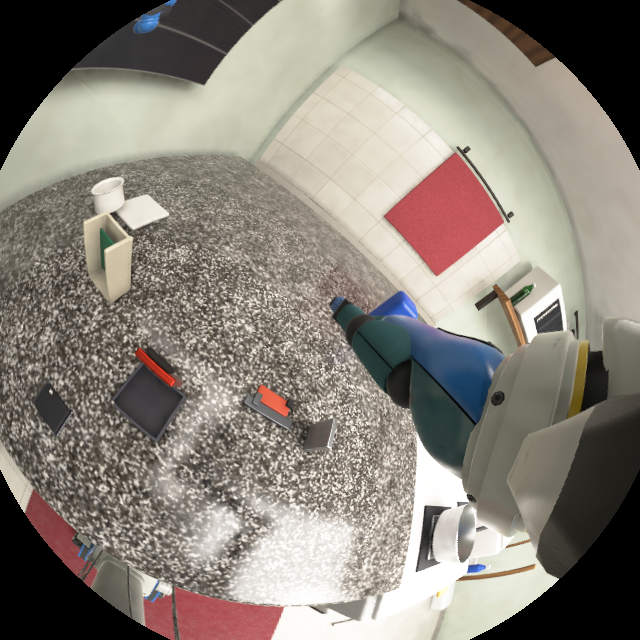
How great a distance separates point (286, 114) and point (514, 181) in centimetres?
168.4

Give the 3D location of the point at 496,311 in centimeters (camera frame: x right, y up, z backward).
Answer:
(157.7, 7.6, -144.5)

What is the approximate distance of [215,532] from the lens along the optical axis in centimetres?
17.2

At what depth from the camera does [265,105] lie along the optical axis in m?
0.769

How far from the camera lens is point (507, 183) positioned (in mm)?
855

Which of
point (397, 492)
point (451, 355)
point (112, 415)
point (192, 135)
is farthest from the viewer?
point (192, 135)

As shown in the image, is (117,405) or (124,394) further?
(124,394)

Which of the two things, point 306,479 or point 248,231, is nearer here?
point 306,479

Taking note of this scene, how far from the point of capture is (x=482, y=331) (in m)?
1.597

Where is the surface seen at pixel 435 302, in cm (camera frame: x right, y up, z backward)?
(93.3, 14.1, -154.5)

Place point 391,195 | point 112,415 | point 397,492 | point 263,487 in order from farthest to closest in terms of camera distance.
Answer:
1. point 391,195
2. point 397,492
3. point 263,487
4. point 112,415

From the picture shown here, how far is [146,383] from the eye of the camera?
24.0 centimetres

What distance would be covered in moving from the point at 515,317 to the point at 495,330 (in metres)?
0.595

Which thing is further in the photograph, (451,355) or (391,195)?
(391,195)

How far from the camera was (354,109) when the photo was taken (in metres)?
0.864

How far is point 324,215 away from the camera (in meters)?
1.344

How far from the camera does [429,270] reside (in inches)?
55.54

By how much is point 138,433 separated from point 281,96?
1.640 m

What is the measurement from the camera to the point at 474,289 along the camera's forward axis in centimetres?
137.8

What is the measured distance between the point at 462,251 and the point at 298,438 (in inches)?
60.42

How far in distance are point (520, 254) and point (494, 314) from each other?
597 mm

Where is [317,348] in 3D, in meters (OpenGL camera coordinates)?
(-0.006, -0.073, -0.545)

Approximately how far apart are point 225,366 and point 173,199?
0.549 meters
